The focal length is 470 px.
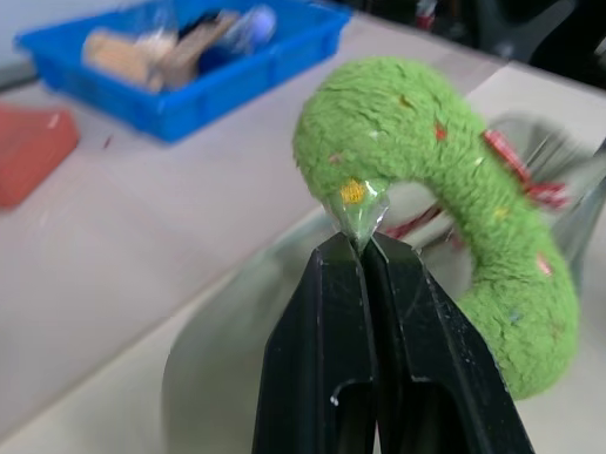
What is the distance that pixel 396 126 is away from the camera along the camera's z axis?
0.105 m

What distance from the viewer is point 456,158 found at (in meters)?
0.115

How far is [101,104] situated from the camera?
1.615ft

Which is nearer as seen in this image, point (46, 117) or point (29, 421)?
point (29, 421)

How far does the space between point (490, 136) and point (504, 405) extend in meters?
0.079

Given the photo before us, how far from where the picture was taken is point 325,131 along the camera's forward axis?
0.105 meters

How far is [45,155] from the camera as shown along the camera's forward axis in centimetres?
41.9

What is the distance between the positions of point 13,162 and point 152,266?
6.13 inches

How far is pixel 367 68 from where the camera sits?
4.40 inches

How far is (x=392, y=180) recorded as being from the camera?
4.19 inches

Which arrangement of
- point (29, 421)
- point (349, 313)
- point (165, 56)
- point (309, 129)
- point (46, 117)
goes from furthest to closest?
point (165, 56)
point (46, 117)
point (29, 421)
point (309, 129)
point (349, 313)

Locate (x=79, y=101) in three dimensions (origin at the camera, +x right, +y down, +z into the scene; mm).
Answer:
(-247, -139, 515)

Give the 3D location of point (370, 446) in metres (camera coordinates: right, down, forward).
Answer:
(0.010, 0.031, 0.065)

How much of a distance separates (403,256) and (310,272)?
1.8 cm

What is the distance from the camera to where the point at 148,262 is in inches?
13.93

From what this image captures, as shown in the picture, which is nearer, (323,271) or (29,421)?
(323,271)

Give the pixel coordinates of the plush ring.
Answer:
(438, 176)

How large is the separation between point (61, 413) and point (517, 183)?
0.269 meters
